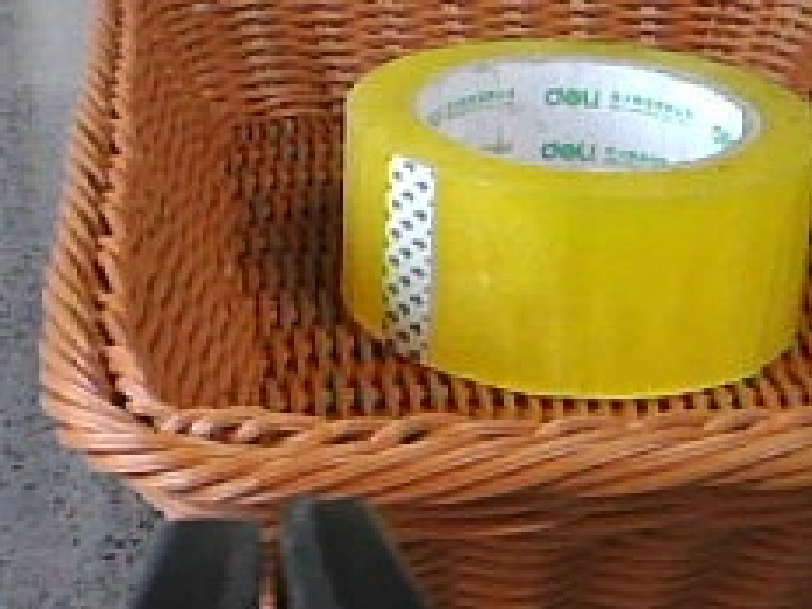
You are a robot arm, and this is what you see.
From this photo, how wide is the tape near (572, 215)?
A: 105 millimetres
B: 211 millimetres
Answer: A
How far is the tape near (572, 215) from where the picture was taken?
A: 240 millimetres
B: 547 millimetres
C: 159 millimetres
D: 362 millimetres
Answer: D
